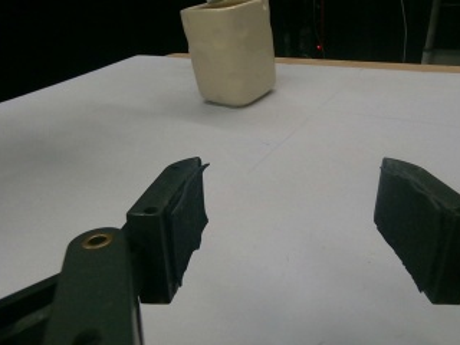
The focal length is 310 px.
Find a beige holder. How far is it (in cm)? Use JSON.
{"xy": [226, 25], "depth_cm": 31.4}
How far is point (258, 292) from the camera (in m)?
0.162
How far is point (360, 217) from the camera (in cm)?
19.8
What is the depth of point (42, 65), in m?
1.017
